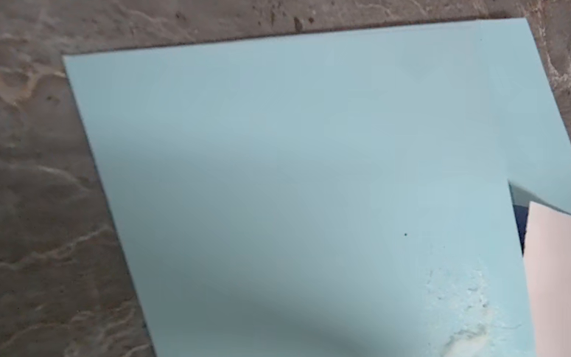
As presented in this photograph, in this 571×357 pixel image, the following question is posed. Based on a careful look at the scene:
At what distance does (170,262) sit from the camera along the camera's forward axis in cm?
10.1

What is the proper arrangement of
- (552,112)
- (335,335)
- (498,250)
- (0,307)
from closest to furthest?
(0,307)
(335,335)
(498,250)
(552,112)

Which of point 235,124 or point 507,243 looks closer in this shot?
point 235,124

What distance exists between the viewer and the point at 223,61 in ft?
0.37

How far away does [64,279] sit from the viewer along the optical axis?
0.09 m

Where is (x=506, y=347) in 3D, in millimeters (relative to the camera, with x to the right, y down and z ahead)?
(65, 46, 131)

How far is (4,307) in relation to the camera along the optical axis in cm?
8.9

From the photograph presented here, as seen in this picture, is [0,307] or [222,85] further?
[222,85]

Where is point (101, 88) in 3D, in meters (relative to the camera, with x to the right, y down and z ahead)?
(-0.033, -0.015, 0.102)

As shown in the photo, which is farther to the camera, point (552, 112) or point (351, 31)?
point (552, 112)

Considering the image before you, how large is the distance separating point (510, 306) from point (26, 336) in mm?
119

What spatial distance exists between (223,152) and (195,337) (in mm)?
36

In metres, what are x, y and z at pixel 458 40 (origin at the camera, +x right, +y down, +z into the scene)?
(0.052, -0.037, 0.145)

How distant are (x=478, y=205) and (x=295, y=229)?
0.194 feet

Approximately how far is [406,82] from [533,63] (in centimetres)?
5.7

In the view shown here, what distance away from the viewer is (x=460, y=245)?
131 mm

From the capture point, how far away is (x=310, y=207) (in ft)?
0.38

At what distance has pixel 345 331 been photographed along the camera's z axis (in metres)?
0.11

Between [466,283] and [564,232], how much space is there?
0.04 meters

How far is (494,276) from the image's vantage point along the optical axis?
13.4 centimetres

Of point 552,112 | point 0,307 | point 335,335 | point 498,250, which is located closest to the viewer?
point 0,307

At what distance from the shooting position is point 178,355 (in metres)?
0.10

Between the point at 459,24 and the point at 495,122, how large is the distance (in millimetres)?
29
